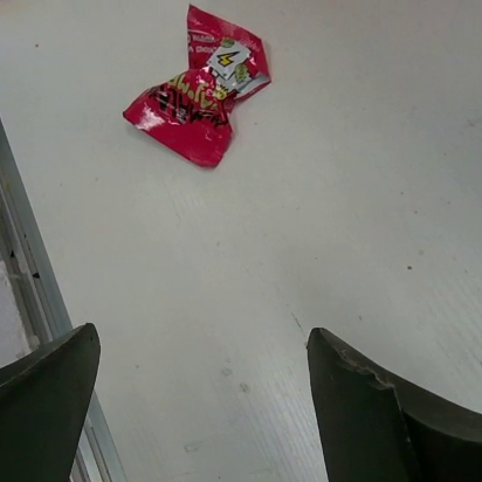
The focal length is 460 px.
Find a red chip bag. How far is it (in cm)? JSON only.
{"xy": [183, 111], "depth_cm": 32.7}
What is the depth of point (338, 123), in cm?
28.8
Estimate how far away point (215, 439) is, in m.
0.289
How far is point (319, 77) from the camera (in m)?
0.298
